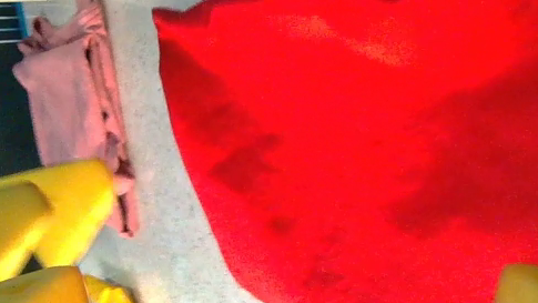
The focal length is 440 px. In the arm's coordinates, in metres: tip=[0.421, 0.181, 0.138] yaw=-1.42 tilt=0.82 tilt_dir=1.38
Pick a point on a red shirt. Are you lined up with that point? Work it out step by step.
Red shirt: at (403, 133)
Going straight down, the gripper lands at: (478, 179)
Offset right in the picture ≈ -0.033 m
Offset up in the picture ≈ 0.012 m
Picture right, in the arm's axes = (cos(yaw), sin(yaw)) = (cos(-1.42), sin(-1.42)) = (0.150, -0.989)
Picture up, in the arm's axes = (-sin(yaw), cos(yaw)) = (0.989, 0.150)
Move = offset right · picture right + offset up · picture up = -0.033 · (0.150, -0.989) + 0.012 · (0.989, 0.150) = (0.007, 0.034) m
Target = tip + move = (0.421, 0.181) + (0.007, 0.034) = (0.428, 0.215) m
Distance to move = √(0.007² + 0.034²) = 0.035 m
Lined up (within 0.02 m)? 0.035 ≥ 0.02, so no
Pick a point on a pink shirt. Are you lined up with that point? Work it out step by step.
Pink shirt: at (71, 100)
Going straight down, the gripper lands at: (478, 179)
Offset right in the picture ≈ -0.433 m
Offset up in the picture ≈ -0.013 m (as if seen from straight overhead; perspective puts the point's pixel above the landing spot)
Picture right, in the arm's axes = (cos(yaw), sin(yaw)) = (cos(-1.42), sin(-1.42)) = (0.150, -0.989)
Picture up, in the arm's axes = (-sin(yaw), cos(yaw)) = (0.989, 0.150)
Move = offset right · picture right + offset up · picture up = -0.433 · (0.150, -0.989) + (-0.013) · (0.989, 0.150) = (-0.078, 0.426) m
Target = tip + move = (0.421, 0.181) + (-0.078, 0.426) = (0.343, 0.607) m
Distance to move = √((-0.078)² + 0.426²) = 0.433 m
Lined up (within 0.02 m)? 0.433 ≥ 0.02, so no
